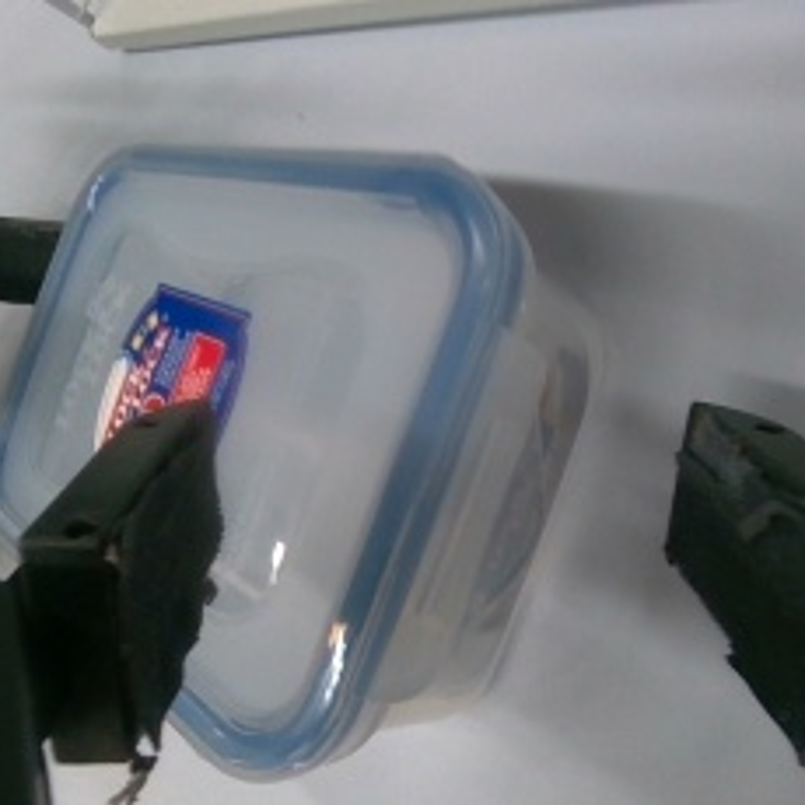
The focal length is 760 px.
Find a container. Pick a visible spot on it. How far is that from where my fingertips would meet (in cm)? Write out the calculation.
Where the fingertips would meet: pixel (429, 463), depth ≈ 11.2 cm
Container: pixel (302, 288), depth ≈ 12.0 cm
Forward = object depth - fingertip depth = 12.0 - 11.2 = 0.8 cm
Right of the fingertips ≈ -1.9 cm
Down from the fingertips ≈ -2.7 cm
Distance = √(forward² + right² + down²) = √(0.8² + (-1.9)² + (-2.7)²) = 3.4 cm
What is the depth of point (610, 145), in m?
0.149
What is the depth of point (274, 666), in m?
0.108
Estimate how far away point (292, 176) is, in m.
0.129
